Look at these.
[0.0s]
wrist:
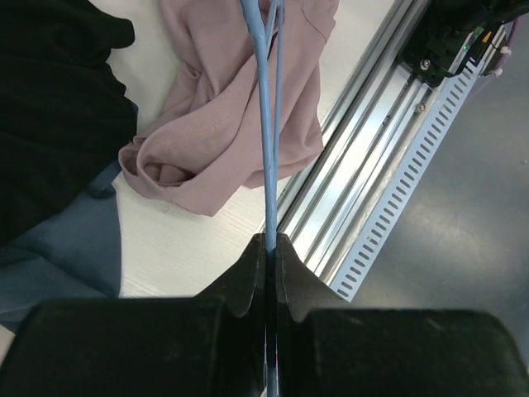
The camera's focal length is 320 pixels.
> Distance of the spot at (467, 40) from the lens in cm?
42.5 centimeters
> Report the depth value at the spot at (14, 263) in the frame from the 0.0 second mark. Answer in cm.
26.9 centimeters
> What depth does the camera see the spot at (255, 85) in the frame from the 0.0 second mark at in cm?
31.8 centimeters
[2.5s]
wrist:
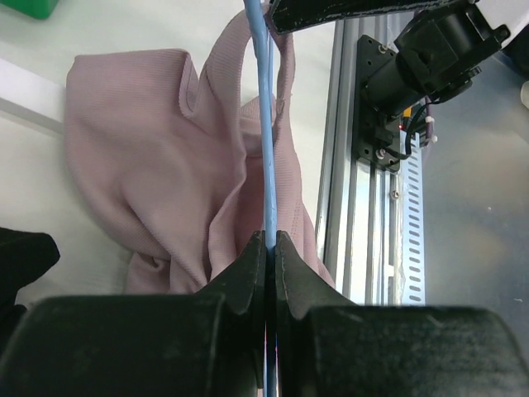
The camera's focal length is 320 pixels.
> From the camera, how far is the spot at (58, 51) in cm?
26.7 centimeters
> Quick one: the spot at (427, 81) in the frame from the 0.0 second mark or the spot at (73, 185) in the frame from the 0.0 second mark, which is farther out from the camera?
the spot at (427, 81) in the frame from the 0.0 second mark
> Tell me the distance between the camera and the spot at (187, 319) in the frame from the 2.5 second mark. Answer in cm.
3.2 centimeters
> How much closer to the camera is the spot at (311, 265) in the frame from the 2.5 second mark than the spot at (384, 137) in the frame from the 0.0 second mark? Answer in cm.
15.1 centimeters
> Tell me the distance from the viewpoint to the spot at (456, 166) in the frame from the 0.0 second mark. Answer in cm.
44.6 centimeters
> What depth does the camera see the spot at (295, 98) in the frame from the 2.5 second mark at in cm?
37.4 centimeters
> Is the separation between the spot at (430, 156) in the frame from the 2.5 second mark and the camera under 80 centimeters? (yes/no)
yes
